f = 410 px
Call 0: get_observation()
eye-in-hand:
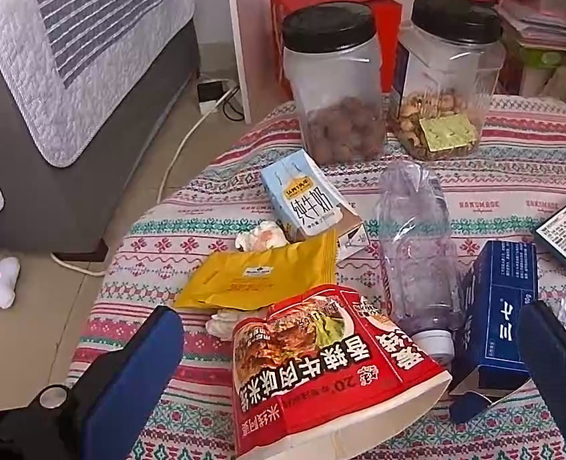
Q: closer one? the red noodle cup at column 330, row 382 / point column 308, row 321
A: the red noodle cup at column 330, row 382
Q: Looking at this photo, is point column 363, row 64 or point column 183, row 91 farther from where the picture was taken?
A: point column 183, row 91
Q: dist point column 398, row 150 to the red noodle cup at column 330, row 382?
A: 31.5 centimetres
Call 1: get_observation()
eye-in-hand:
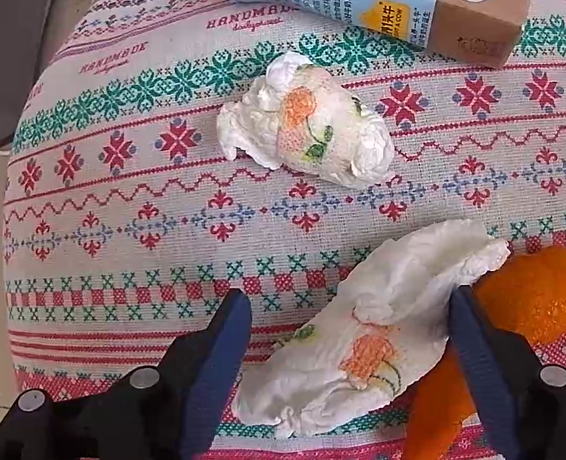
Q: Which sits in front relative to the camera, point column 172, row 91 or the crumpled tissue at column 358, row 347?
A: the crumpled tissue at column 358, row 347
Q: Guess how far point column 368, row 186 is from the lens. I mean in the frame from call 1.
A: 13.7 centimetres
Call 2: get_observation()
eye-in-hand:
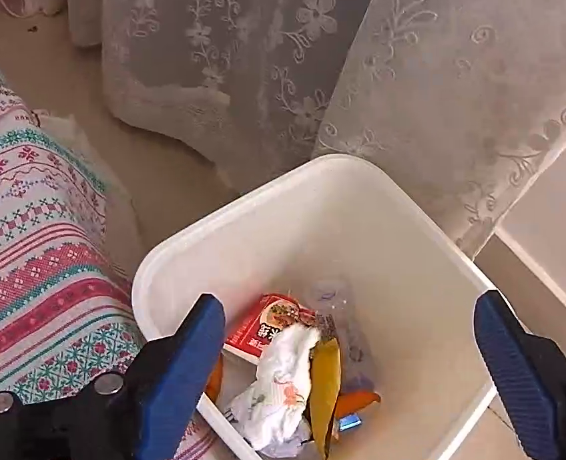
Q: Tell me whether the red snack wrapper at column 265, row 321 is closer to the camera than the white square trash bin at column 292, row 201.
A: no
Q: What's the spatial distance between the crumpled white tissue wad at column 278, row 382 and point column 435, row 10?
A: 26.7 centimetres
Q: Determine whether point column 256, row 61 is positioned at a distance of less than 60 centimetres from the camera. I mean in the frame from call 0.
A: no
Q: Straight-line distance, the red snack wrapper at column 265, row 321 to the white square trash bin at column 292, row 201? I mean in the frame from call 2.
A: 17.7 centimetres
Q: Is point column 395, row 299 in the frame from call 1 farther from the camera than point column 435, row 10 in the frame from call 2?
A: no
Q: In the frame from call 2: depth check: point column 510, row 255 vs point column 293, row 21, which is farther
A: point column 510, row 255
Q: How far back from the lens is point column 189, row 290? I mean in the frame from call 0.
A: 31.0 centimetres
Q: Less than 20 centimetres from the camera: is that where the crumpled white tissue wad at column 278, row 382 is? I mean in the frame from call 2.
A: no
